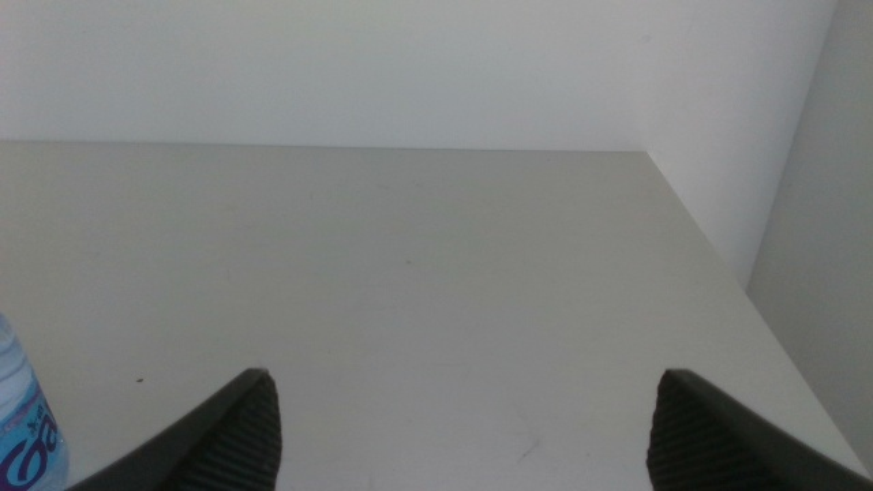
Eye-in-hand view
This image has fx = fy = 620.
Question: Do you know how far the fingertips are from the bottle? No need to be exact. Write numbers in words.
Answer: Twenty-two centimetres

